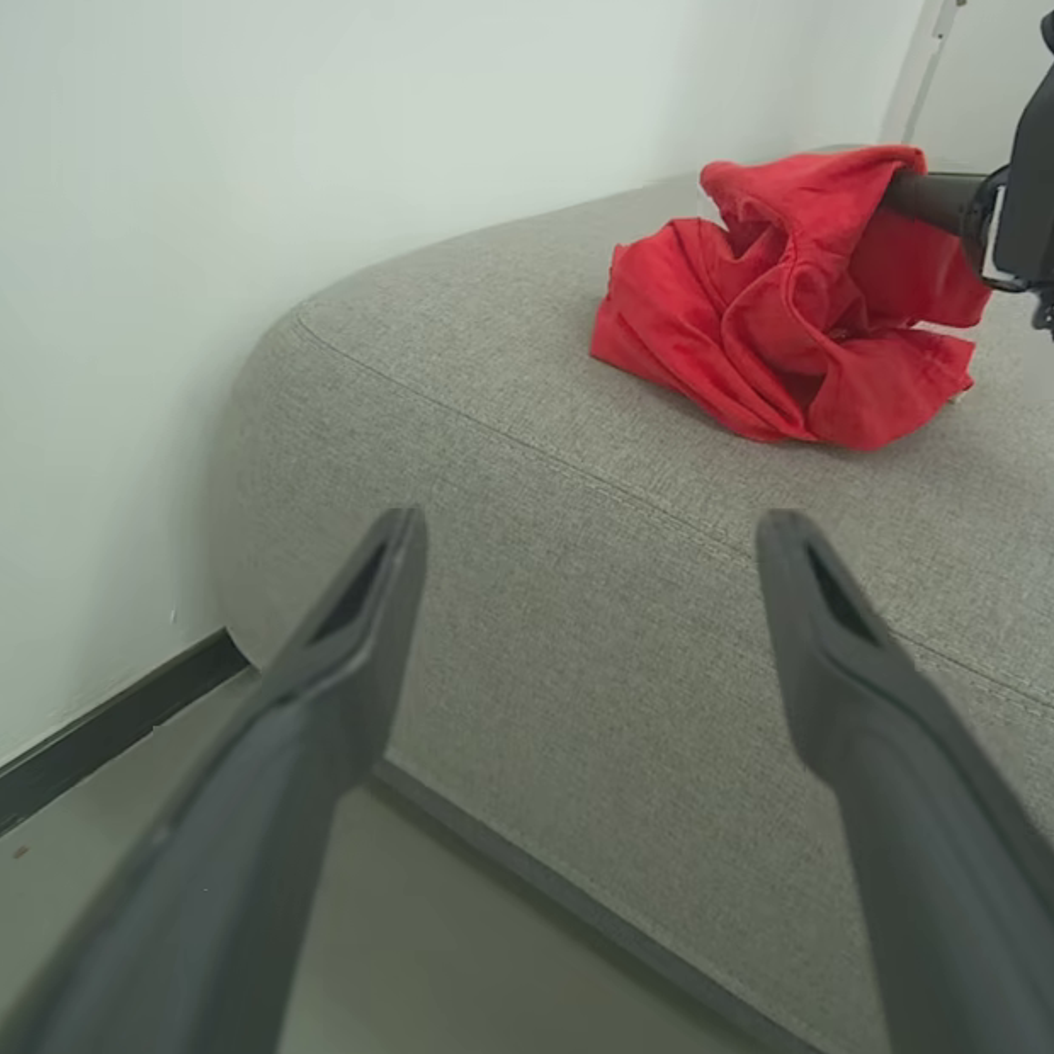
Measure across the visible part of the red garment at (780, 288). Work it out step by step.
Physical span ≈ 17.6 cm
Endpoints: (611, 274), (984, 306)
Span in the image = √((984 − 611)² + (306 − 274)²) = 374 px
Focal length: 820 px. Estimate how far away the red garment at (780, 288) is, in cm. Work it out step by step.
Distance = focal length × physical span / span in the image = 820 × 17.6 / 374 = 38.6 cm
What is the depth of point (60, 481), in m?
0.439
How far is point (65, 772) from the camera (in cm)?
51.4
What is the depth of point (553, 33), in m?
0.621
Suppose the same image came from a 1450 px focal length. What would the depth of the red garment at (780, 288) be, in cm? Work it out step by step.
Distance = focal length × physical span / span in the image = 1450 × 17.6 / 374 = 68.2 cm
